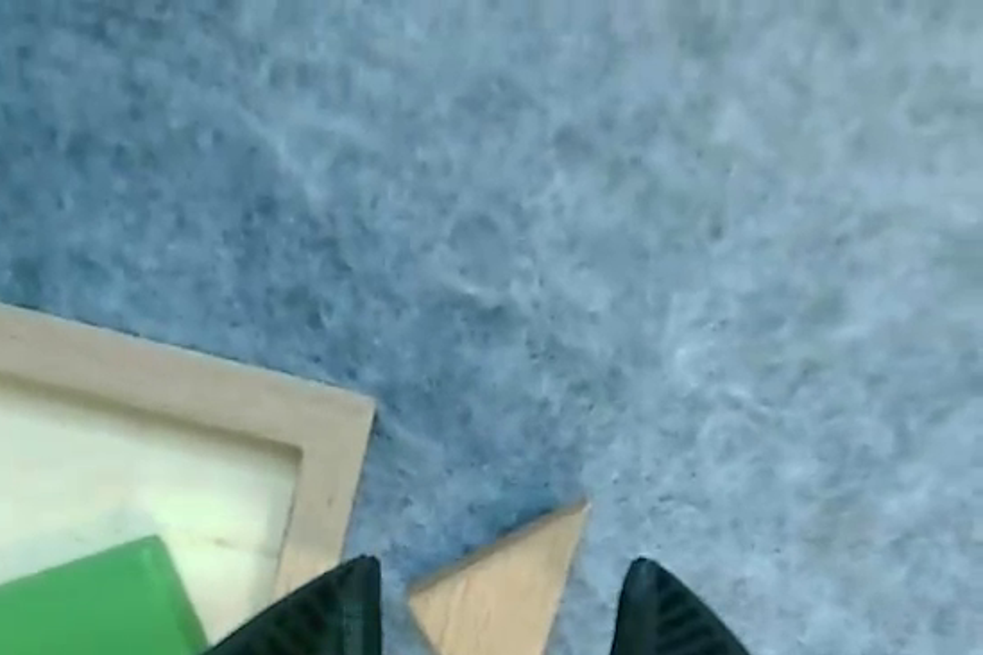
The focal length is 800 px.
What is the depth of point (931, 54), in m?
0.123
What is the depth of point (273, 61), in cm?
12.5
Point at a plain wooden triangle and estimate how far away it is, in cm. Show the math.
Pixel: (500, 618)
Edges: (411, 592), (548, 635)
Span in pixels = √((548 - 411)² + (635 - 592)²) = 144 px
Actual span ≈ 2.4 cm
Depth = focal length · actual span / span in pixels = 800 · 2.4 / 144 = 13.3 cm
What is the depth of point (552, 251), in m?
0.129
